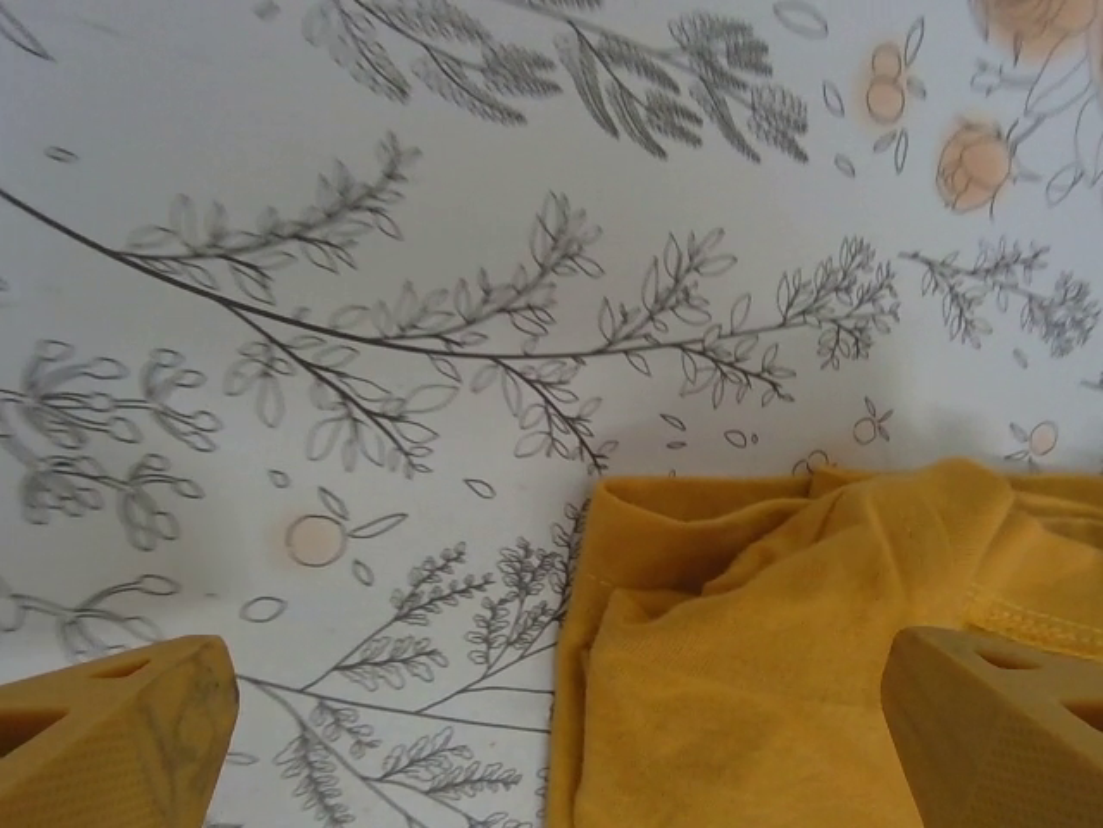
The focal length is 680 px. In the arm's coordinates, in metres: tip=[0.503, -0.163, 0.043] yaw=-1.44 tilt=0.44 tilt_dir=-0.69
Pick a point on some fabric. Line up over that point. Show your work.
Fabric: at (736, 613)
Spot straight below the gripper: (504, 588)
Error right in the image ≈ 0.033 m
Error up in the image ≈ 0.000 m
Image right, in the arm's axes = (cos(yaw), sin(yaw)) = (cos(-1.44), sin(-1.44)) = (0.130, -0.991)
Image up, in the arm's axes = (-sin(yaw), cos(yaw)) = (0.991, 0.130)
Move = error right × image right + error up × image up = 0.033 × (0.130, -0.991) + 0.000 × (0.991, 0.130) = (0.004, -0.033) m
Goal = tip + move = (0.503, -0.163) + (0.004, -0.033) = (0.507, -0.196) m
Length of the move = √(0.004² + (-0.033)²) = 0.033 m
Lined up already (within 0.02 m)? 0.033 ≥ 0.02, so no
